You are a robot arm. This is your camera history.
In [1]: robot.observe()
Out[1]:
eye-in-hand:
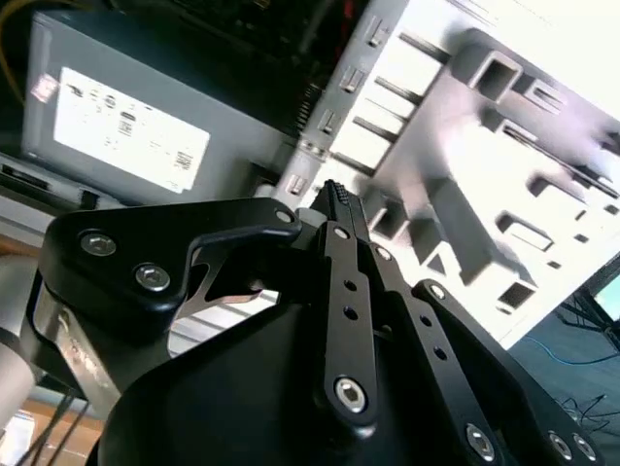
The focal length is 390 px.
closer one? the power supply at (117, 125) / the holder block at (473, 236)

the power supply

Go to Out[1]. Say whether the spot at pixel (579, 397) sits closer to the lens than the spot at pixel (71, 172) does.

no

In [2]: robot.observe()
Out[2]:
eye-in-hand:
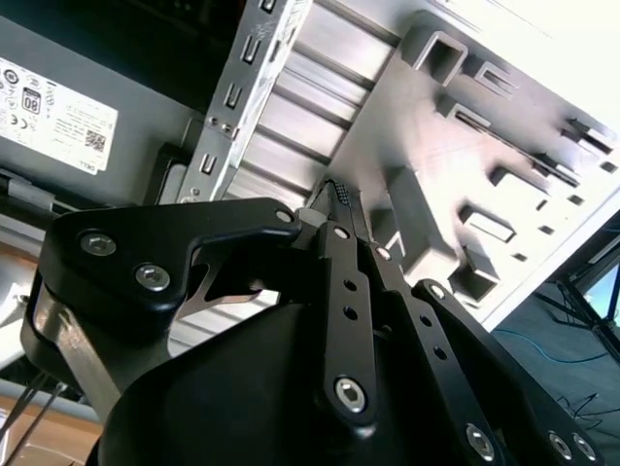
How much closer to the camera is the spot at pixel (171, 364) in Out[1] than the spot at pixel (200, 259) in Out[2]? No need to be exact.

3cm

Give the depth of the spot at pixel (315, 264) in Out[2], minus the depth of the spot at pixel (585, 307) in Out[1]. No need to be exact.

-115cm

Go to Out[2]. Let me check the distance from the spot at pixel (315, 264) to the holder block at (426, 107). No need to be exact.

around 27cm

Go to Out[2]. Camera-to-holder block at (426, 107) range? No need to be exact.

around 33cm

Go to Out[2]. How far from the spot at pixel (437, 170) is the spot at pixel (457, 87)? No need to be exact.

around 8cm

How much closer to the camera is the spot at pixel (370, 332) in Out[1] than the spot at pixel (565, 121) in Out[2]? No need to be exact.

25cm

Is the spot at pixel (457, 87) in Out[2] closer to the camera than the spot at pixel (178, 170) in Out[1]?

no

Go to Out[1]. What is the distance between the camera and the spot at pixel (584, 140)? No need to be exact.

around 35cm

